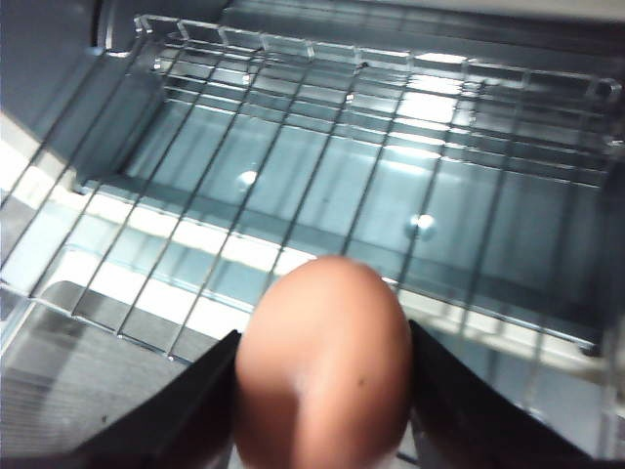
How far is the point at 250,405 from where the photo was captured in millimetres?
94

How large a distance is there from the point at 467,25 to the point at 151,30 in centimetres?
19.3

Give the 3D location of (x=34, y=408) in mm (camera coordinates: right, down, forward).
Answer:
(-154, 95, 238)

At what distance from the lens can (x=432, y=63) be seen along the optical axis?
251 millimetres

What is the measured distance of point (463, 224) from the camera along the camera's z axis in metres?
0.22

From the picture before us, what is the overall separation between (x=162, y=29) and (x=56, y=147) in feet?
0.33

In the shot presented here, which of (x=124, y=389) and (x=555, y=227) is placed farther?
(x=124, y=389)

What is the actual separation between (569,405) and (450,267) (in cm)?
7.2

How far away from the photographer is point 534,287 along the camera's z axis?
19.7 centimetres

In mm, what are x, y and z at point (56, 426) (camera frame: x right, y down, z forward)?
(-139, 102, 231)

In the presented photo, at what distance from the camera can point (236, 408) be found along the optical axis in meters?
0.10

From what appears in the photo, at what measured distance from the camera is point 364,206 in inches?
9.15

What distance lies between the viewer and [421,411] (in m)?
0.10

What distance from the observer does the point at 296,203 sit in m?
0.24

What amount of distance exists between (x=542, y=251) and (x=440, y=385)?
14.4 centimetres

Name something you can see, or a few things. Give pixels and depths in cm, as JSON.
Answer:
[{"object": "egg", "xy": [323, 363], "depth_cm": 9.1}]

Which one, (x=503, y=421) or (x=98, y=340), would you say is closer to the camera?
(x=503, y=421)

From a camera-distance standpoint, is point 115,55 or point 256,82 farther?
point 256,82
